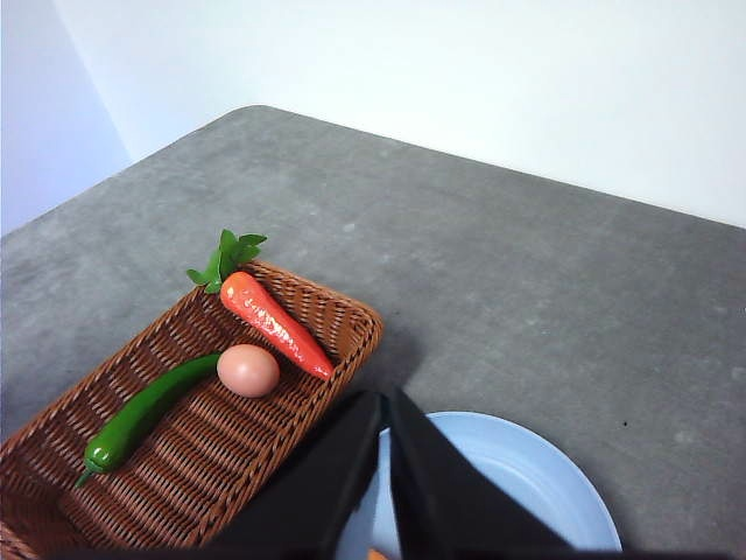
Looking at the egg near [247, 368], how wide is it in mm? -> Roughly 51 mm.
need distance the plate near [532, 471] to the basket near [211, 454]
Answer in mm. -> It's about 250 mm.
